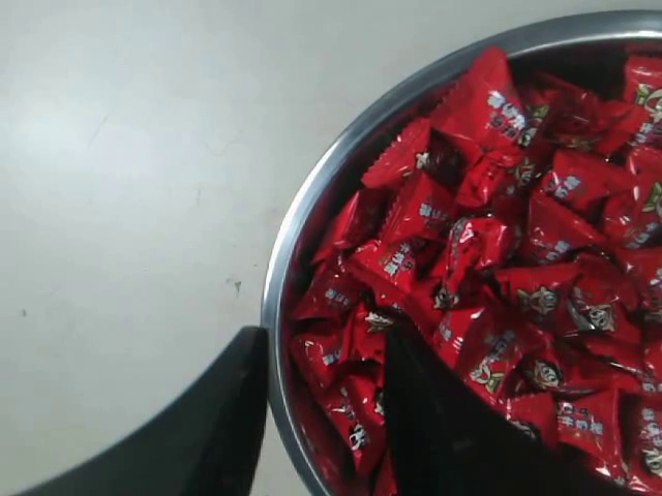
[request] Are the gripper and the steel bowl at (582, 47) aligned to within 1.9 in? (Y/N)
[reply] N
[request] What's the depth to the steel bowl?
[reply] 6.1 in
